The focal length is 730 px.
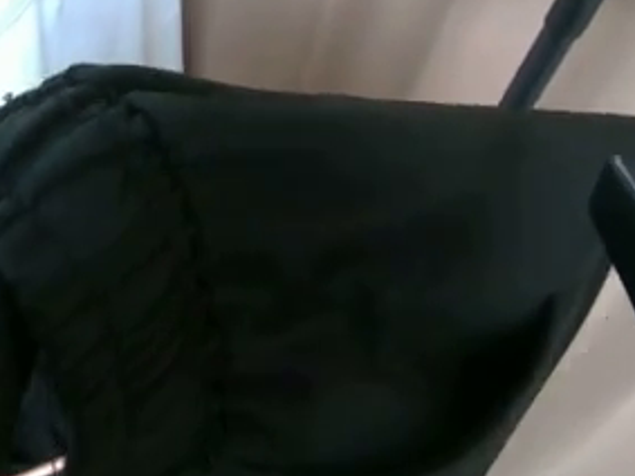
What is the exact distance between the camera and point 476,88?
66.4cm

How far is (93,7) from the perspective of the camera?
593mm

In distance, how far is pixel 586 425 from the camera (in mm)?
1012

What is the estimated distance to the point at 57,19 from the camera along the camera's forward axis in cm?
57.1

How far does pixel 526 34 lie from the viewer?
2.024 feet

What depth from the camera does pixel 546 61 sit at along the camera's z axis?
0.418 meters

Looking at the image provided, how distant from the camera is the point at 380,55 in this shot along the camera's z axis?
0.693 m
